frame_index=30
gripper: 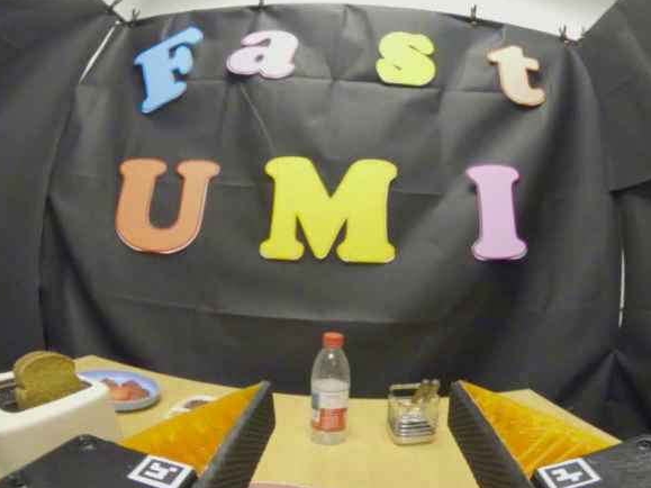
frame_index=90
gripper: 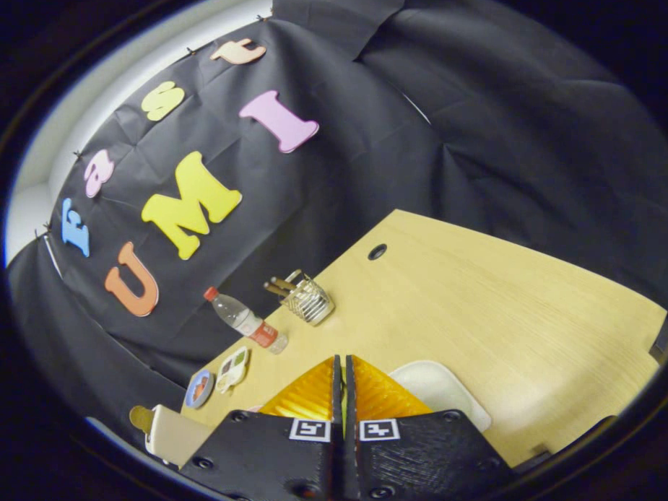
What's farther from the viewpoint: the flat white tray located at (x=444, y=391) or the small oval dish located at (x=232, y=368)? small oval dish
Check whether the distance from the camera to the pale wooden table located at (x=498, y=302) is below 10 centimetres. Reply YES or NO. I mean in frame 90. NO
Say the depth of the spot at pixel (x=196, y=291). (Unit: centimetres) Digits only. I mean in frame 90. 78.0
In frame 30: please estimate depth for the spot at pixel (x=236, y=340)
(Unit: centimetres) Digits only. 90.0
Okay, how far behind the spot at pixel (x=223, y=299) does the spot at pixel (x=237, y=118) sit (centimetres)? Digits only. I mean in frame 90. 22.8
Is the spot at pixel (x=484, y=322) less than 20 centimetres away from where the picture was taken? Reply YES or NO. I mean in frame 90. NO
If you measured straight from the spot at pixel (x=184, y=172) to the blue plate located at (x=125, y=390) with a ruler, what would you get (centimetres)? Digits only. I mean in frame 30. 68.1
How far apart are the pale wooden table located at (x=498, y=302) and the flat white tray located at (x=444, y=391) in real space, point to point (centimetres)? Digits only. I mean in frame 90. 15.2
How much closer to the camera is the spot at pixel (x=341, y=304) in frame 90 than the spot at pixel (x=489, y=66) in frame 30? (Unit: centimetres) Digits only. 49.5
